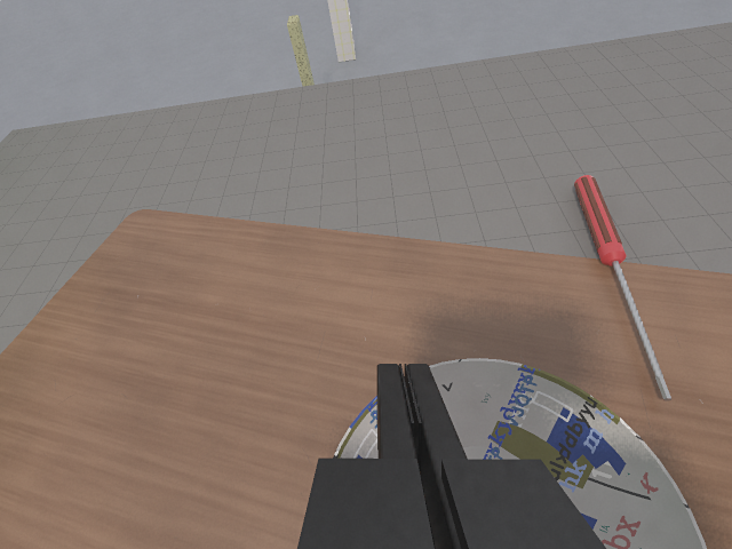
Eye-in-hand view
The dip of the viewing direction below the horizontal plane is 50°.
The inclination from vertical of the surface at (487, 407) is 42°.
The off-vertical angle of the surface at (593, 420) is 32°.
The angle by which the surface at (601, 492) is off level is 47°.
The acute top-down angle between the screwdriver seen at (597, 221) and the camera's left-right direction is 84°.
